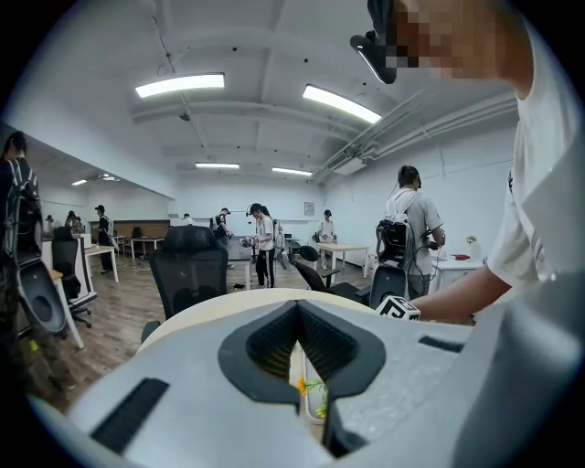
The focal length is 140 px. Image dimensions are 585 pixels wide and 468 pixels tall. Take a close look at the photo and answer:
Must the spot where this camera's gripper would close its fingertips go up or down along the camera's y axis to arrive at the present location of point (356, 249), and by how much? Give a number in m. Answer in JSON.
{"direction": "down", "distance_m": 0.327}

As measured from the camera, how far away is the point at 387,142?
2.576m

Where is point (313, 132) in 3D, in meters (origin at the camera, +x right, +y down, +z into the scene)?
(0.528, -2.550, 3.118)

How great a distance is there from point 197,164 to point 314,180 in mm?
4388

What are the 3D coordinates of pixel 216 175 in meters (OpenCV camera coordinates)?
(-2.991, -2.194, 4.746)

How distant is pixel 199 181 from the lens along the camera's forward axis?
4576mm

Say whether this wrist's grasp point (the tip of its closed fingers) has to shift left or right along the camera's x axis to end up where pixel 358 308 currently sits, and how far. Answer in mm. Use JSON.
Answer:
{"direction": "right", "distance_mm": 340}

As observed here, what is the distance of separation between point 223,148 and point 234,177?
143.5cm

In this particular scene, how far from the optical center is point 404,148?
2.376 meters

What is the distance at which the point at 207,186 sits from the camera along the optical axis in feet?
15.345

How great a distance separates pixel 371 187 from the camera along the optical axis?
3470mm

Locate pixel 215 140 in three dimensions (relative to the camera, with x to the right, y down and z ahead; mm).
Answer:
(-2193, -2566, 3170)

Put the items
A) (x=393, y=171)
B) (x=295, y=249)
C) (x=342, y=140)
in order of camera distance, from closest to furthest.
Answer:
(x=295, y=249) → (x=393, y=171) → (x=342, y=140)

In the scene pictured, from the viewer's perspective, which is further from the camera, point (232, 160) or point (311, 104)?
point (232, 160)

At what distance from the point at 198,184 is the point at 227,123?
2.911 m

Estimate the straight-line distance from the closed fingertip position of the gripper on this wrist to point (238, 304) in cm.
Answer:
73.1

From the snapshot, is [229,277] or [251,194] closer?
[229,277]

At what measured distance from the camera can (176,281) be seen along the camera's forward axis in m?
0.707

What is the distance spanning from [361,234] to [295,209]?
282.1 cm

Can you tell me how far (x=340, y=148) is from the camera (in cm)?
369.5

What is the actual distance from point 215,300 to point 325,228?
352.6 cm

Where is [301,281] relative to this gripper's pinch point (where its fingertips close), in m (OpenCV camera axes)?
(0.168, 1.087, 2.967)

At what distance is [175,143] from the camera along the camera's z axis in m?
2.864

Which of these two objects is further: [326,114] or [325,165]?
[325,165]

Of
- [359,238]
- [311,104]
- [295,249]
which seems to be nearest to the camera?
[295,249]

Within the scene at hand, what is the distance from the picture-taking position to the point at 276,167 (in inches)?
154.76

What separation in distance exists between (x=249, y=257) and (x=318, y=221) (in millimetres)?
4539
